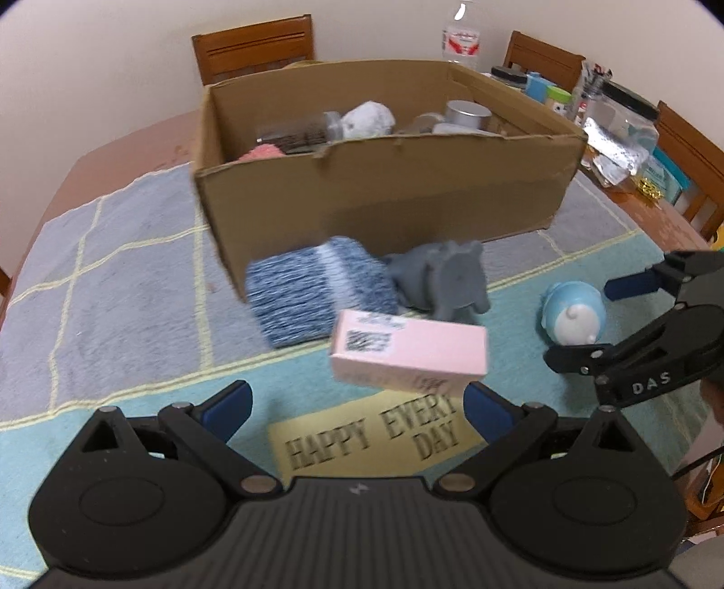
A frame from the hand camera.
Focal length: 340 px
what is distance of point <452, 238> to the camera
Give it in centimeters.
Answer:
approximately 25.0 cm
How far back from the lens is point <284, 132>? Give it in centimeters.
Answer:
approximately 31.7 cm
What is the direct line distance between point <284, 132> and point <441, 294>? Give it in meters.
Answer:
approximately 0.256 m
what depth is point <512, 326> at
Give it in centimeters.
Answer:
approximately 22.1 cm
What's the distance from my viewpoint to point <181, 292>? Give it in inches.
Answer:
approximately 9.3 in
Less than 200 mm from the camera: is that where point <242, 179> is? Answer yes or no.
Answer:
yes
